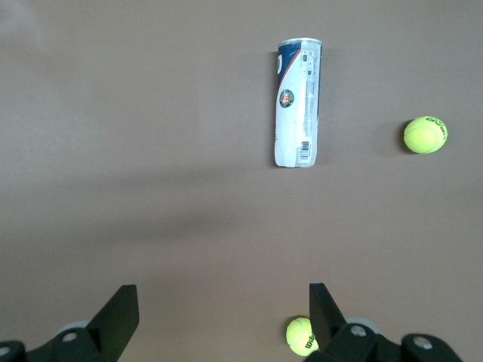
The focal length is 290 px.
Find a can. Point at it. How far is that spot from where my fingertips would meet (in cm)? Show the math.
Where the fingertips would meet: at (224, 288), depth: about 16.4 cm
Can: at (299, 62), depth: about 47.1 cm
Forward = object depth - fingertip depth = 47.1 - 16.4 = 30.7 cm
Right of the fingertips: about 10.1 cm
Down from the fingertips: about -25.4 cm
Total distance = sqrt(forward^2 + right^2 + down^2) = sqrt(30.7^2 + 10.1^2 + (-25.4)^2) = 41.1 cm
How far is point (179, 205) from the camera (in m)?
0.583
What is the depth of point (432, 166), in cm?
56.6
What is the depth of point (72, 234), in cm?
59.4
